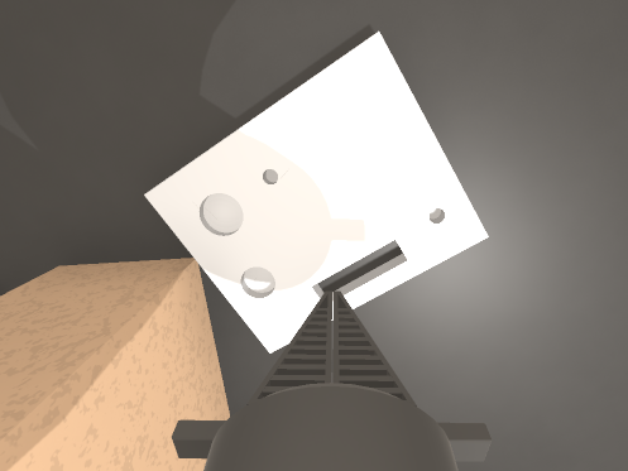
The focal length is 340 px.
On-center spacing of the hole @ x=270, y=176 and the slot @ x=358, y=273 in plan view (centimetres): 7.4
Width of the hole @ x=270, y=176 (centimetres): 0.8
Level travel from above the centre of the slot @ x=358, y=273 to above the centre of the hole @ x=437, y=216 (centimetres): 5.4
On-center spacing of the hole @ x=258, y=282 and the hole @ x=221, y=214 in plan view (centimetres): 4.5
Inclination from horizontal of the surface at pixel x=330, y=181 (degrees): 0
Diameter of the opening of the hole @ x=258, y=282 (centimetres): 2.0
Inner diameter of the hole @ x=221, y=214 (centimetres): 2.5
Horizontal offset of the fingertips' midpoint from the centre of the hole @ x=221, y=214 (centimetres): 7.1
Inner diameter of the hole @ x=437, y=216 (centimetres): 0.9
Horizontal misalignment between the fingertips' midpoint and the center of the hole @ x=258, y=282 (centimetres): 4.6
